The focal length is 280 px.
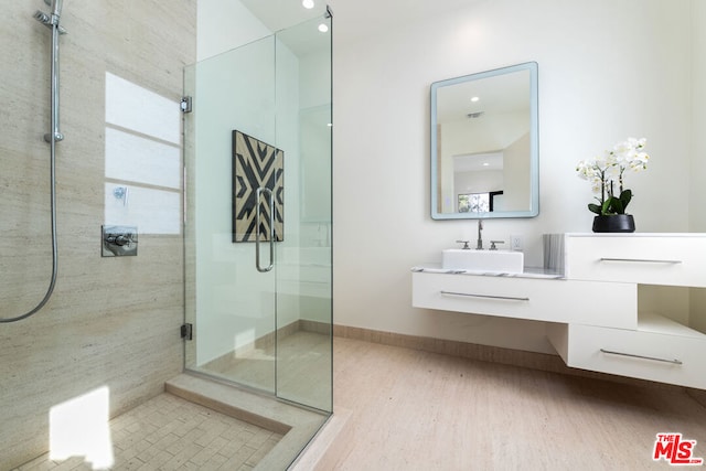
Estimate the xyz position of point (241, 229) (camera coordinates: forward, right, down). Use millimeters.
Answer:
(1750, -694, -34)

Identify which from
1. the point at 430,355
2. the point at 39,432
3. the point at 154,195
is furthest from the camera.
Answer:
the point at 430,355

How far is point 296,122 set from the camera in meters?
1.63

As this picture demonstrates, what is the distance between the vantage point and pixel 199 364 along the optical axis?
1.74m

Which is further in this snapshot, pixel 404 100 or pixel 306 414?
pixel 404 100

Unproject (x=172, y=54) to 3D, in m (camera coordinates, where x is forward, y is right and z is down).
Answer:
(1.66, -1.06, -1.06)

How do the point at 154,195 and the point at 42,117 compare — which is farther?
the point at 154,195

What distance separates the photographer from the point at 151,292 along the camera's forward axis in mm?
1552

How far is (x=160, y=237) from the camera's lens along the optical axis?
159 centimetres

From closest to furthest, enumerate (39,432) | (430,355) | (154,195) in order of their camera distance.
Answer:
(39,432) < (154,195) < (430,355)

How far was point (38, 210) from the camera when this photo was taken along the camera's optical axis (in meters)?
1.11

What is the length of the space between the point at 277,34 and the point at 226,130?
0.64 metres

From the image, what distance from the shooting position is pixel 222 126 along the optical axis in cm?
179

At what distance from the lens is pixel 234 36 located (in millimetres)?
2080

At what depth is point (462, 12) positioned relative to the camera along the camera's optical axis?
7.23 feet

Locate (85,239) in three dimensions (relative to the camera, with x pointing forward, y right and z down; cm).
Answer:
(125, -119, 2)

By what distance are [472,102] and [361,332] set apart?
2.12 metres

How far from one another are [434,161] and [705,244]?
1.52 meters

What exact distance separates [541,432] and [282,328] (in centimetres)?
139

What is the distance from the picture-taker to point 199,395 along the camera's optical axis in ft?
4.89

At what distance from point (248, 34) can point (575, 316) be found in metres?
2.88

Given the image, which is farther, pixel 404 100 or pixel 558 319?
pixel 404 100

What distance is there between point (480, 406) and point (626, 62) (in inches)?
91.5
